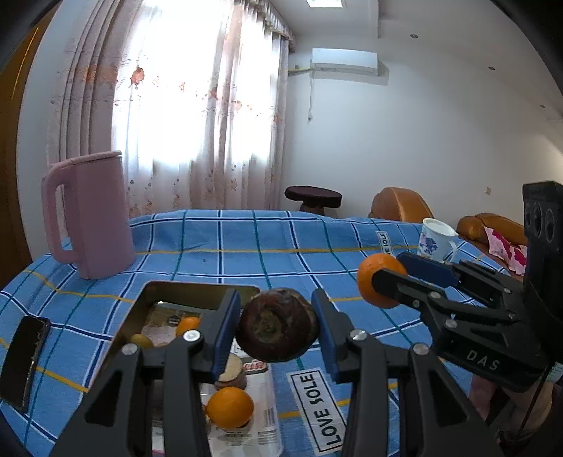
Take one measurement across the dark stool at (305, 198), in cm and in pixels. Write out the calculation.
Real span ≈ 57.5 cm
Endpoints: (285, 194), (339, 205)
Apparent span = √((339 − 285)² + (205 − 194)²) = 55 px
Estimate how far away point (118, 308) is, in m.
0.228
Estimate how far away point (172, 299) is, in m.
0.251
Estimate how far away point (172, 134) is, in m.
1.032
